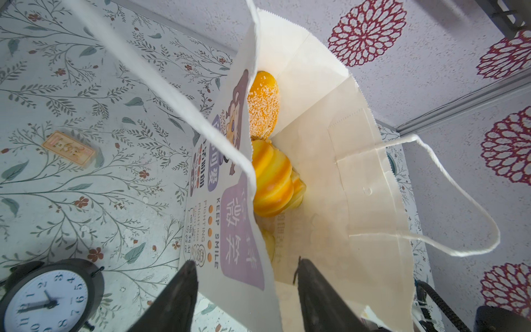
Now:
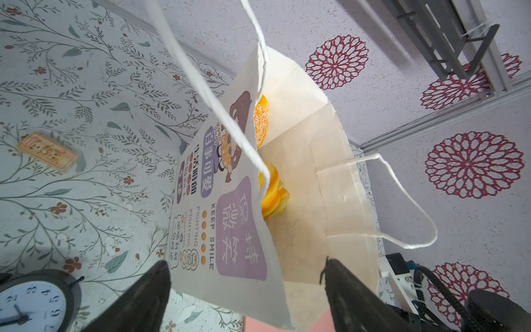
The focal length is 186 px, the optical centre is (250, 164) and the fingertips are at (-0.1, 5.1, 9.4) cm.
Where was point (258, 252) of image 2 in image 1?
[256, 257]
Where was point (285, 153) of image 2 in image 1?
[301, 139]
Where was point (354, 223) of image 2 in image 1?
[382, 220]
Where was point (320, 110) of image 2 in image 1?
[340, 86]
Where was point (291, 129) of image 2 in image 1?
[307, 112]
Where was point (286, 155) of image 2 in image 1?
[302, 142]
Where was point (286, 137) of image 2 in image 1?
[302, 121]
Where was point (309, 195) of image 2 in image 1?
[329, 187]
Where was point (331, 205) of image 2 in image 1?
[354, 198]
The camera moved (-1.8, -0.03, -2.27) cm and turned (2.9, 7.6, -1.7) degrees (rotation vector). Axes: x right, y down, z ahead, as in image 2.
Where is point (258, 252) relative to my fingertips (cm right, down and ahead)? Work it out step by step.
Match in image 1: (256, 257)
Lens distortion: small
Corrected for the turn = (256, 257) rotated by (-2.9, -7.6, 1.7) degrees = (228, 269)
Shift in x = 228 - 258 = -30 px
Pixels from centre = 228 - 250 = -22 px
Depth = (focal length * move right - pixels from centre * move ahead) / shift = (186 * (-1.8) - (-22) * (-2.27)) / (-30) = (-334.8 - 49.94) / (-30) = -384.74 / (-30) = 12.8 cm
Right of the camera: about 0.6 cm
Down from the camera: about 5.7 cm
Offset = (right, down, depth) - fingertips = (0.6, 5.7, 12.8) - (-0.1, 5.1, 9.4) = (0.7, 0.6, 3.4) cm
Between the fingers? no
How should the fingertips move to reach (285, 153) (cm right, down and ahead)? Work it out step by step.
Match in image 1: (301, 139)
Lens distortion: small
Corrected for the turn = (301, 139) rotated by (-2.9, -7.6, 1.7) degrees = (276, 150)
Shift in x = 276 - 285 = -9 px, too small to triangulate
Depth by eye: about 28.2 cm
Right of the camera = (x - centre x) * depth / focal length = (285 - 250) * 28.2 / 186 = 5.3 cm
Down from the camera = (y - centre y) * depth / focal length = (153 - 164) * 28.2 / 186 = -1.7 cm
Offset = (right, down, depth) - fingertips = (5.3, -1.7, 28.2) - (-0.1, 5.1, 9.4) = (5.4, -6.8, 18.8) cm
Between the fingers? no
